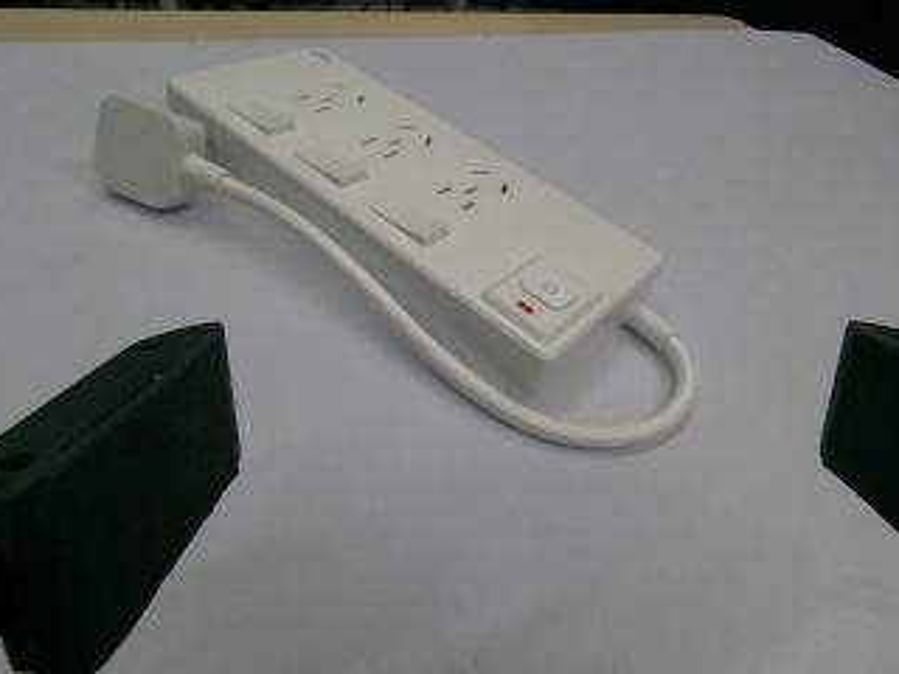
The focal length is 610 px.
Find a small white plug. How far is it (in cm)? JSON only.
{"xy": [147, 139], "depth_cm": 22.5}
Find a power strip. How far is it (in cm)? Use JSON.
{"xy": [515, 273], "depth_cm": 21.4}
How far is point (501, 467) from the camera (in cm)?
18.8
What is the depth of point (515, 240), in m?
0.231
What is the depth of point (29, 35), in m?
0.354
